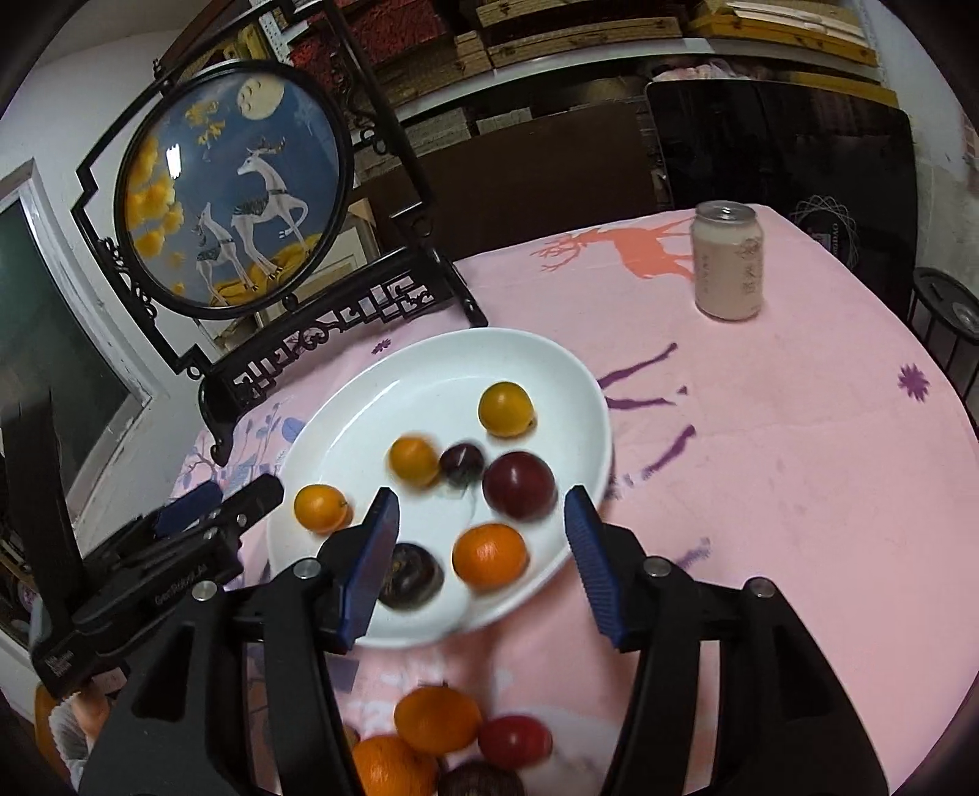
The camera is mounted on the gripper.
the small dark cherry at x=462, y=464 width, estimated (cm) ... 3.3
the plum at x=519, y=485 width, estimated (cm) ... 4.0
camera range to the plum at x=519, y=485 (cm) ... 19.3
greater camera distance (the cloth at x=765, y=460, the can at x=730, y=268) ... can
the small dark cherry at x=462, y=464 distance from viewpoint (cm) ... 23.1
